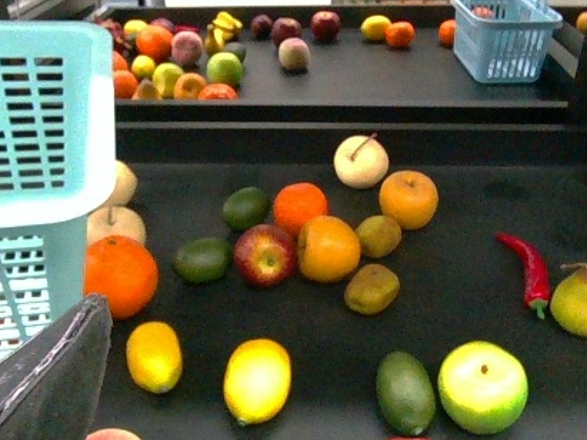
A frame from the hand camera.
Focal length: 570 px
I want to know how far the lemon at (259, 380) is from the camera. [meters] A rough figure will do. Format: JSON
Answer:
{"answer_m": 0.56}
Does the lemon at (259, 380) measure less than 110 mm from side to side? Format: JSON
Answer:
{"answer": true}
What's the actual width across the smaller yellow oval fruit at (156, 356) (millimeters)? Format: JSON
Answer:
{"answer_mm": 58}
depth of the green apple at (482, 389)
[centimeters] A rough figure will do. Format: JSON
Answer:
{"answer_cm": 54}
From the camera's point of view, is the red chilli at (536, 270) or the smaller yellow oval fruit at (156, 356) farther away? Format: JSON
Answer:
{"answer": "red chilli"}
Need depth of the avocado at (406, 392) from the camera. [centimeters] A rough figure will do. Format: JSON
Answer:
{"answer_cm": 55}
